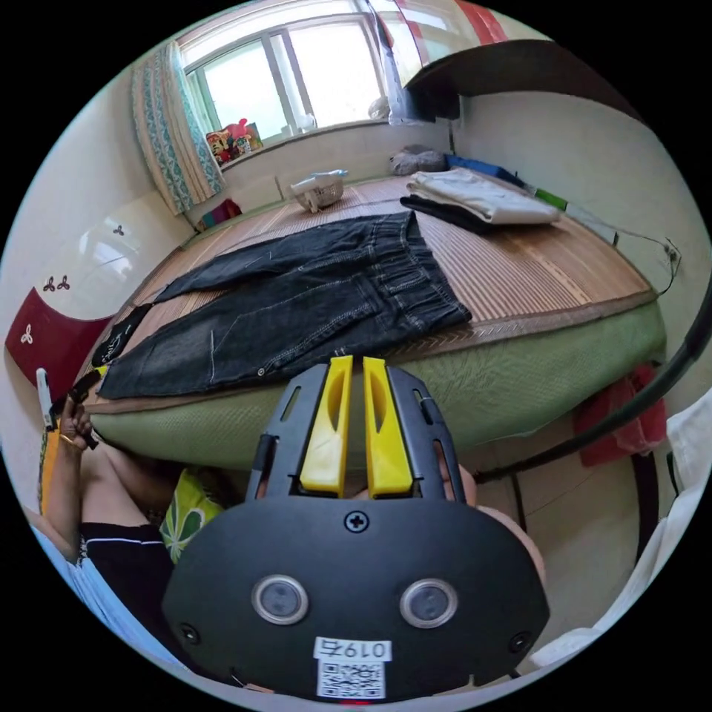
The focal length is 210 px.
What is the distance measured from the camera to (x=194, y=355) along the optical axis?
361 mm

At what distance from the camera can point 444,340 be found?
25.0 centimetres

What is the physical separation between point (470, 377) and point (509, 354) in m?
0.068

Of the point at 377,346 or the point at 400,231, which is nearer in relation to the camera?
the point at 377,346

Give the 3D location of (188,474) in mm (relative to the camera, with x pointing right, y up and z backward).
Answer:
(-409, -275, -354)

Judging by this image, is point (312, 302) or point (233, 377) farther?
point (312, 302)

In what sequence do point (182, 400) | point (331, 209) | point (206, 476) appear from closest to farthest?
point (182, 400) → point (206, 476) → point (331, 209)

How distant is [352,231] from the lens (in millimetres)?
444

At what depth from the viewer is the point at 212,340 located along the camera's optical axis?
1.215 feet

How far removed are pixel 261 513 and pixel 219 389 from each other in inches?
12.39

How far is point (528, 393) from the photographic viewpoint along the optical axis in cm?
23.4

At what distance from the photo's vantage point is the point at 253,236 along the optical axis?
76.5 centimetres

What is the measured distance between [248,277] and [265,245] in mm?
253

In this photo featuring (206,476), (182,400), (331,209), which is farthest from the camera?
(331,209)

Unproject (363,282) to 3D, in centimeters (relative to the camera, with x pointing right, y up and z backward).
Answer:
(1.0, 13.4, -34.4)

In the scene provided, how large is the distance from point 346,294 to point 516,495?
2.947 ft

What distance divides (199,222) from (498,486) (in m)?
2.846

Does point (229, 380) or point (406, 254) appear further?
point (406, 254)

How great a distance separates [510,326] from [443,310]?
0.333 ft

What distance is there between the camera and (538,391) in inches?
9.11

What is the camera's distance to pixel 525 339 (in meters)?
0.232

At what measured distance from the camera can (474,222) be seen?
1.304 feet

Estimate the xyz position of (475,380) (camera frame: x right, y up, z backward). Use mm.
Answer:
(150, -26, -237)
